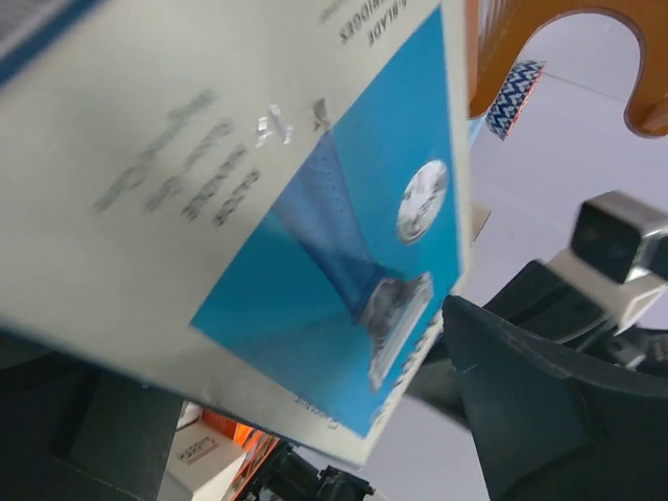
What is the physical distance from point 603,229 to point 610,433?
0.678 ft

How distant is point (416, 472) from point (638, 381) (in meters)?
0.869

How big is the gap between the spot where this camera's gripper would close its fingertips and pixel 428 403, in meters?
0.112

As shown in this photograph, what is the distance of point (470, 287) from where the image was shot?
0.793m

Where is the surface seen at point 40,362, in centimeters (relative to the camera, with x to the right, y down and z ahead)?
(-5.9, 2.2, 8.4)

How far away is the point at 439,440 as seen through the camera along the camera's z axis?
0.813 metres

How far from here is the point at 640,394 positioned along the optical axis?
6.0 cm

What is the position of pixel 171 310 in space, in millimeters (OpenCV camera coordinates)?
(-26, 10, 70)

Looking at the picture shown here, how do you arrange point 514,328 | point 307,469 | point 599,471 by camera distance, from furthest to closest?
point 307,469
point 514,328
point 599,471

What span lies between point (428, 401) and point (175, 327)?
184mm

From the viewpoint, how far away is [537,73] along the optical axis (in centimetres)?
54.3

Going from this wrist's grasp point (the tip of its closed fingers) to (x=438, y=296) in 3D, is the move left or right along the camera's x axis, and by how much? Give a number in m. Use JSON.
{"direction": "right", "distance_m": 0.052}

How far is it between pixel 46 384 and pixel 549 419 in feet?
0.304

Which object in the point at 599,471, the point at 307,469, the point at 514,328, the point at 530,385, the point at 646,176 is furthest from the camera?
the point at 646,176

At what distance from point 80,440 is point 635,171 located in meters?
0.900

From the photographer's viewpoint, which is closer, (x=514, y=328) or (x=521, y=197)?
(x=514, y=328)

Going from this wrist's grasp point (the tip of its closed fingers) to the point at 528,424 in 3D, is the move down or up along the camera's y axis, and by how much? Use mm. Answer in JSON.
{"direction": "down", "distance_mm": 19}

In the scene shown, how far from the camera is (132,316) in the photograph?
0.209 feet

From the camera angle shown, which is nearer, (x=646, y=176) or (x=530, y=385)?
(x=530, y=385)

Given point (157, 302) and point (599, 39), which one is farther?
point (599, 39)

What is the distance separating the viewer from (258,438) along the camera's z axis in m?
0.268

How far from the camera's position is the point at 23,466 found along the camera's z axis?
0.064 metres

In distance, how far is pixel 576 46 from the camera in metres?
0.648

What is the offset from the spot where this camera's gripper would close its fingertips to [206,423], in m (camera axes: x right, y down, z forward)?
(-0.065, 0.076, 0.078)

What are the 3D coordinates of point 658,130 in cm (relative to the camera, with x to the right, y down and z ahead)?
(25.3, -9.4, 30.8)

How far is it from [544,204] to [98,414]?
82.7 centimetres

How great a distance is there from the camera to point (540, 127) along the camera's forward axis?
769 mm
